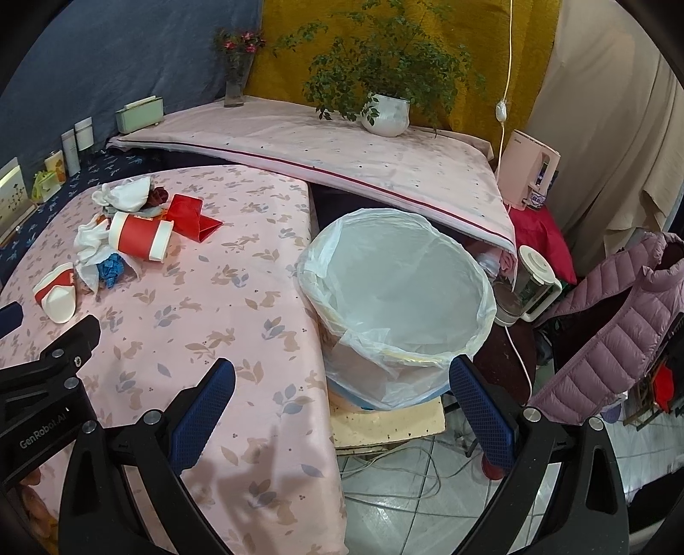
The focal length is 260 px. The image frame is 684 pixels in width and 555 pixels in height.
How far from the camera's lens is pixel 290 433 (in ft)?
0.615

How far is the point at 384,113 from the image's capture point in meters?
0.676

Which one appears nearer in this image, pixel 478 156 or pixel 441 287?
pixel 441 287

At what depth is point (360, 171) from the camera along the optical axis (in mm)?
472

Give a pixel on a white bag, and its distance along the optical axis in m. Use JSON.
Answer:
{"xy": [397, 295], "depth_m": 0.483}

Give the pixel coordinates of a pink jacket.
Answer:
(620, 333)

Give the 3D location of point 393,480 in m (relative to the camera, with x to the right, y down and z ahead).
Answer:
(0.173, 0.680, 0.737)

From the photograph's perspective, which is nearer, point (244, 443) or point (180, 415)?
point (180, 415)

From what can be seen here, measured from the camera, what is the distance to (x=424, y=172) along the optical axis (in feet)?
1.829

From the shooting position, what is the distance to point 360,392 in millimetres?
286

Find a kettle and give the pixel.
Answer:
[530, 286]

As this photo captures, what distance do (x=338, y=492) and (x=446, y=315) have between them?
0.318 m

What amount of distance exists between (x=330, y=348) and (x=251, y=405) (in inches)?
4.08

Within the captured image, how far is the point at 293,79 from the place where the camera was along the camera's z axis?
93.1 centimetres

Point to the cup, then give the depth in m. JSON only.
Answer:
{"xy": [138, 237], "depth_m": 0.247}

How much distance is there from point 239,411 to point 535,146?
2.983 ft

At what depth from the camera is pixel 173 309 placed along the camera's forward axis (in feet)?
0.807

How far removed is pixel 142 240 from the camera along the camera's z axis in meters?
0.250

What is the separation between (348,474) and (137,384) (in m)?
0.810

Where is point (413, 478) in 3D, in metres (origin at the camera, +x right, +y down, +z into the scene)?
(0.249, 0.685, 0.744)

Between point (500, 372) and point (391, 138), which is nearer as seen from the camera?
point (500, 372)
